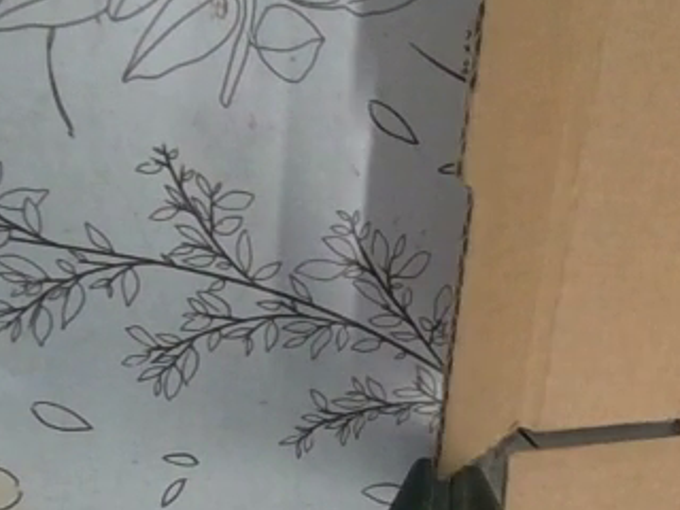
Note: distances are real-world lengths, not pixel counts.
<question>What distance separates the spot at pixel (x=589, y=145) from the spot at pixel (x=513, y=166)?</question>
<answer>14 millimetres</answer>
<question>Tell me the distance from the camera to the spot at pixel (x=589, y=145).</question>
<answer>152 millimetres</answer>
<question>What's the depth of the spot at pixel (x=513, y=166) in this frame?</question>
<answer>150 millimetres</answer>
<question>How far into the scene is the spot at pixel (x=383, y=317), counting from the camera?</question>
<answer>140 millimetres</answer>
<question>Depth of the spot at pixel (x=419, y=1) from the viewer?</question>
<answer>131 millimetres</answer>
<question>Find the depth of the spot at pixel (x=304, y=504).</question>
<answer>145 millimetres</answer>
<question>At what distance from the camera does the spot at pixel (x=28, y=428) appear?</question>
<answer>132 millimetres</answer>
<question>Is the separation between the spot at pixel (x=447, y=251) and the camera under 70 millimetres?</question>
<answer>No</answer>
